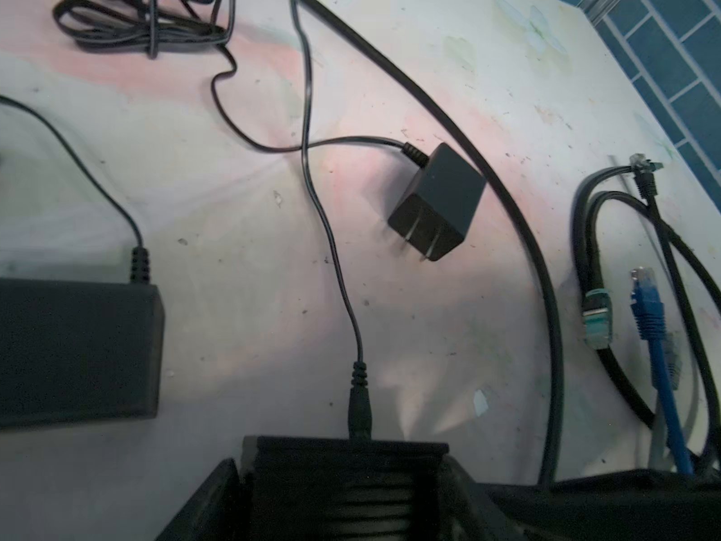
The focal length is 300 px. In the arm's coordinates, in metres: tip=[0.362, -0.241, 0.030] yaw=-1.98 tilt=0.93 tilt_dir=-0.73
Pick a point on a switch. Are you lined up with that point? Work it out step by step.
Switch: at (349, 492)
Spot straight below the gripper: (332, 471)
Offset right in the picture ≈ 0.002 m
Offset up in the picture ≈ -0.005 m
Picture right, in the arm's axes = (cos(yaw), sin(yaw)) = (cos(-1.98), sin(-1.98)) = (-0.398, -0.917)
Picture up, in the arm's axes = (-sin(yaw), cos(yaw)) = (0.917, -0.398)
Move = offset right × picture right + offset up × picture up = 0.002 × (-0.398, -0.917) + (-0.005) × (0.917, -0.398) = (-0.005, 0.000) m
Target = tip + move = (0.362, -0.241) + (-0.005, 0.000) = (0.357, -0.241) m
Distance to move = √((-0.005)² + 0.000²) = 0.005 m
Lined up (within 0.02 m)? 0.005 < 0.02, so yes
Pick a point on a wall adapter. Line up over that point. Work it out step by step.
Wall adapter: at (438, 201)
Spot straight below the gripper: (332, 471)
Offset right in the picture ≈ 0.054 m
Offset up in the picture ≈ 0.107 m
Picture right, in the arm's axes = (cos(yaw), sin(yaw)) = (cos(-1.98), sin(-1.98)) = (-0.398, -0.917)
Picture up, in the arm's axes = (-sin(yaw), cos(yaw)) = (0.917, -0.398)
Move = offset right × picture right + offset up × picture up = 0.054 × (-0.398, -0.917) + 0.107 × (0.917, -0.398) = (0.077, -0.092) m
Target = tip + move = (0.362, -0.241) + (0.077, -0.092) = (0.439, -0.333) m
Distance to move = √(0.077² + (-0.092)²) = 0.120 m
Lined up before moving (within 0.02 m)? 0.120 ≥ 0.02, so no
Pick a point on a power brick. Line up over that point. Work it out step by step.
Power brick: at (32, 350)
Spot straight below the gripper: (332, 471)
Offset right in the picture ≈ -0.080 m
Offset up in the picture ≈ 0.027 m
Picture right, in the arm's axes = (cos(yaw), sin(yaw)) = (cos(-1.98), sin(-1.98)) = (-0.398, -0.917)
Picture up, in the arm's axes = (-sin(yaw), cos(yaw)) = (0.917, -0.398)
Move = offset right × picture right + offset up × picture up = -0.080 × (-0.398, -0.917) + 0.027 × (0.917, -0.398) = (0.057, 0.063) m
Target = tip + move = (0.362, -0.241) + (0.057, 0.063) = (0.419, -0.178) m
Distance to move = √(0.057² + 0.063²) = 0.085 m
Lined up before moving (within 0.02 m)? 0.085 ≥ 0.02, so no
